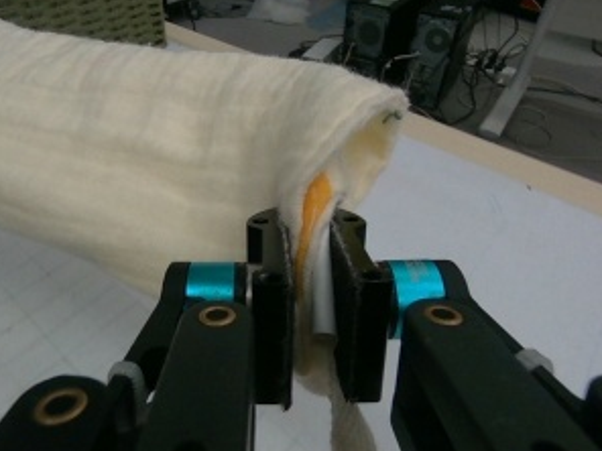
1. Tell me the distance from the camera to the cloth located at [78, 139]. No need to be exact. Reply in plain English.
The distance between the lens and the cloth located at [78, 139] is 12 centimetres.
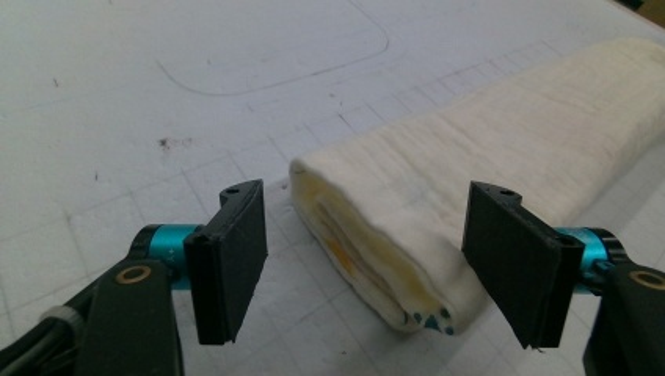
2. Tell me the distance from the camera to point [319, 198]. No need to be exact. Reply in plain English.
The distance between the lens and point [319, 198] is 12 centimetres.
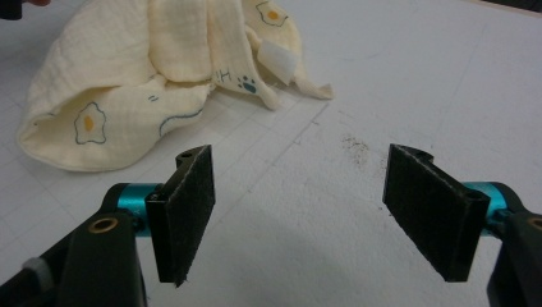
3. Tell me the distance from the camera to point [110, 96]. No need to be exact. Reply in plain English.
The distance between the lens and point [110, 96] is 16 centimetres.
